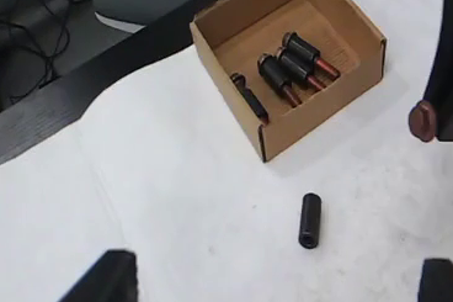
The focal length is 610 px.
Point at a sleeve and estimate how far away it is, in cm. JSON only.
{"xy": [312, 220], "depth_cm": 46.4}
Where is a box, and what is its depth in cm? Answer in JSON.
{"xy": [321, 114], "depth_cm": 53.3}
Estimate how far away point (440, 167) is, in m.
0.497
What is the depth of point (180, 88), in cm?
60.0
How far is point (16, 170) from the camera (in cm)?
55.7
